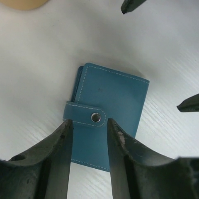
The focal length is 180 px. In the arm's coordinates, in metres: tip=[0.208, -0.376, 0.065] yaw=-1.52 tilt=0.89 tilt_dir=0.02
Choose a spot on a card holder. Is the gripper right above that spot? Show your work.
Card holder: at (108, 99)
Where the gripper would land: (88, 118)
Error right in the picture ≈ 0.021 m
Error up in the picture ≈ 0.020 m
Picture right, in the arm's axes = (cos(yaw), sin(yaw)) = (cos(-1.52), sin(-1.52)) = (0.051, -0.999)
Picture up, in the arm's axes = (-sin(yaw), cos(yaw)) = (0.999, 0.051)
Move = error right × picture right + error up × picture up = 0.021 × (0.051, -0.999) + 0.020 × (0.999, 0.051) = (0.021, -0.020) m
Goal = tip + move = (0.208, -0.376) + (0.021, -0.020) = (0.229, -0.396) m
Distance to move = √(0.021² + (-0.020)²) = 0.029 m
Lined up (within 0.02 m)? 0.029 ≥ 0.02, so no
